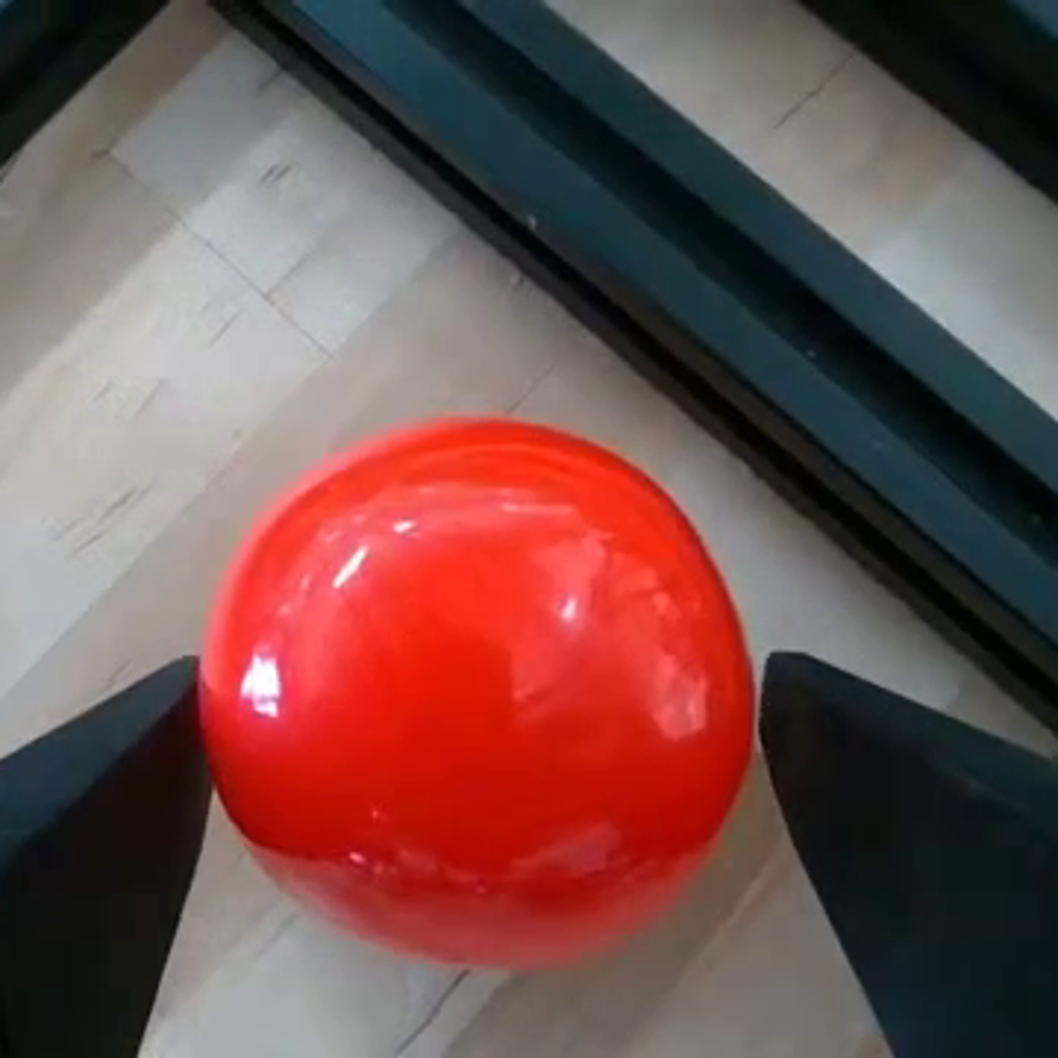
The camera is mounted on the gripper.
**Determine whether the glossy red ball is narrower than 0.08 meters.**
Yes

